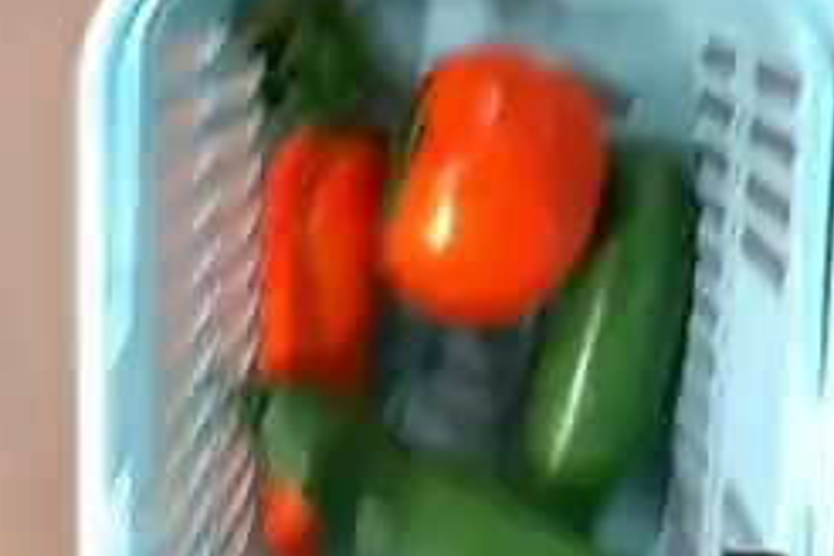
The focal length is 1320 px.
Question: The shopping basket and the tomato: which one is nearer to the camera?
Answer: the shopping basket

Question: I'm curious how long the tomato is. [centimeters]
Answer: 9.0 centimetres

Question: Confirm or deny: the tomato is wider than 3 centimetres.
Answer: yep

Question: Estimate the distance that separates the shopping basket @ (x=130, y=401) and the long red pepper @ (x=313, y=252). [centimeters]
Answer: 11.0 centimetres

